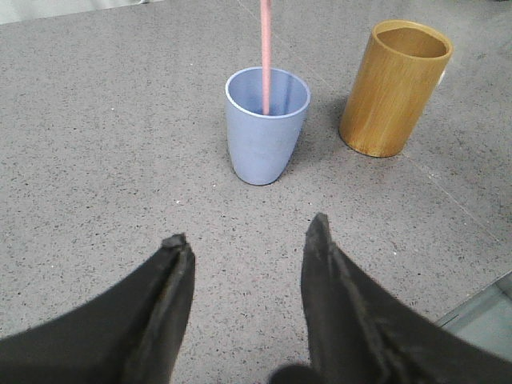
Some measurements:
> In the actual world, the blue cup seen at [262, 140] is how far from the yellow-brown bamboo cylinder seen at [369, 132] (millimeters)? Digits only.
153
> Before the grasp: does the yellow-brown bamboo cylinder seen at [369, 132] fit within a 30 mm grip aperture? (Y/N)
N
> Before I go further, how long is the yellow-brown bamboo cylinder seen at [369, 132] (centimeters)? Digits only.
15
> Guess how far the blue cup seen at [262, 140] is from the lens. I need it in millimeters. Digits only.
357
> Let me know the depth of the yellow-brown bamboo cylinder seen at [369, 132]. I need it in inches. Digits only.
18
